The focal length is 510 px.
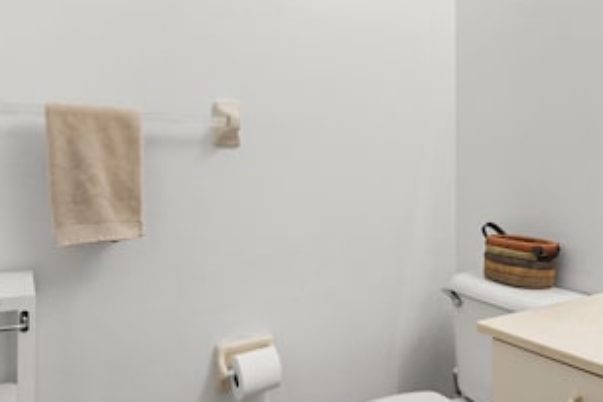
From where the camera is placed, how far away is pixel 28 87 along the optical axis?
1.30 metres

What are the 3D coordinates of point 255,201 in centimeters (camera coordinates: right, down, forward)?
(-11, 0, 152)

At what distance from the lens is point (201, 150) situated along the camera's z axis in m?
1.46

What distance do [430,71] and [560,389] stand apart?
4.08 feet

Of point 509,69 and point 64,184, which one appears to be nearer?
point 64,184

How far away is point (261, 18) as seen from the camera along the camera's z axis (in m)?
1.50

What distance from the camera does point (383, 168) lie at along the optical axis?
168 centimetres

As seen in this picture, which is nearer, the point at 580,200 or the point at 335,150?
the point at 580,200

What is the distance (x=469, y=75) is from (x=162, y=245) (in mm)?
1121

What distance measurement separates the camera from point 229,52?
1.47m

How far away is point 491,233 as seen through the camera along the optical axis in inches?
64.3

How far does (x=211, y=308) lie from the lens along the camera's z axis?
1.48 meters

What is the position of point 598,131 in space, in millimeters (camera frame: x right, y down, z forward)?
(801, -190, 1244)

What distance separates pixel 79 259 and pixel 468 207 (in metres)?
1.17

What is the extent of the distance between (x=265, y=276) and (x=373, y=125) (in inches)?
23.0

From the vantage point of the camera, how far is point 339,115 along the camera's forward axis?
1.61 m

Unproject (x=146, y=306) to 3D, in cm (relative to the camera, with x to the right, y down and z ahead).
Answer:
(-37, 26, 142)

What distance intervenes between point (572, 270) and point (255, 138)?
3.21 ft

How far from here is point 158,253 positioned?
143 cm

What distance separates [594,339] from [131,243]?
1.09m

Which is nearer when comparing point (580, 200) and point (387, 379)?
point (580, 200)
